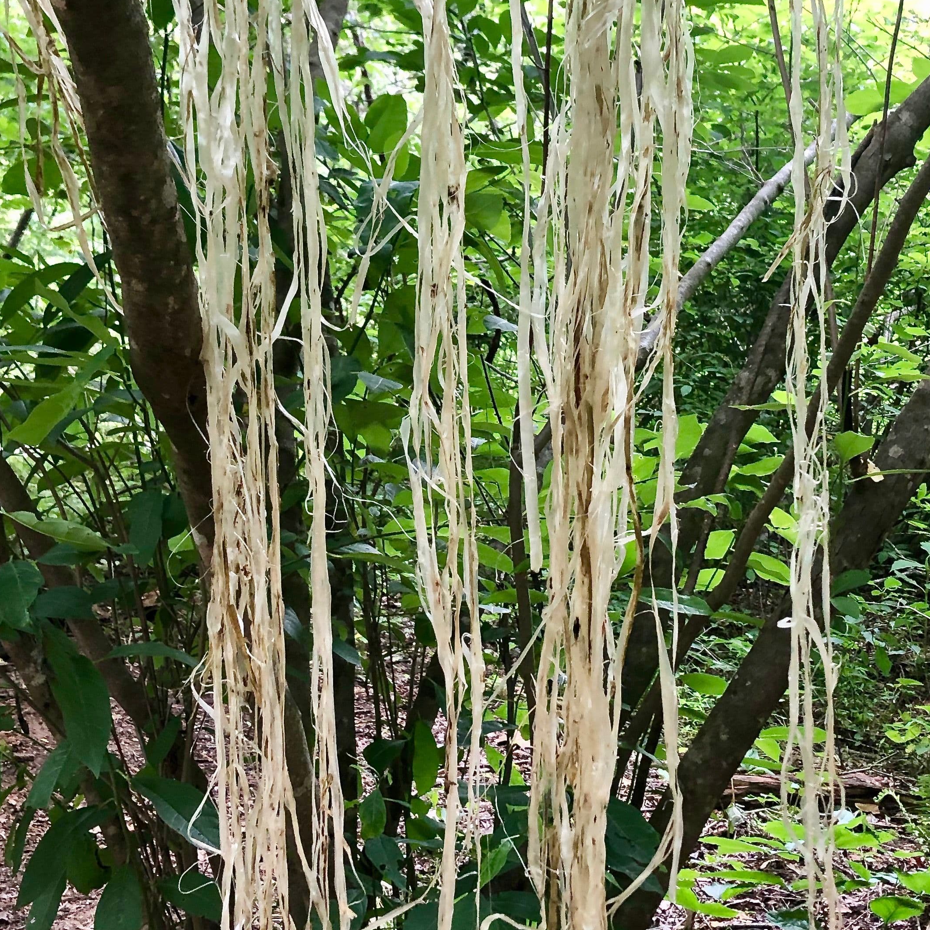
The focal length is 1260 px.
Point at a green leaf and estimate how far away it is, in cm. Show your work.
Pixel: (80, 701)
Edge pixels: (53, 627), (103, 772)
Span in the image = √((103 − 53)² + (772 − 627)²) = 153 px
Physical span ≈ 13.3 cm
Distance = focal length × physical span ÷ span in the image = 1260 × 13.3 ÷ 153 = 109.5 cm
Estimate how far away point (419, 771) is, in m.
1.311
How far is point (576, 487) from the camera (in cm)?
82.2
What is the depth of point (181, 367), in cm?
93.2
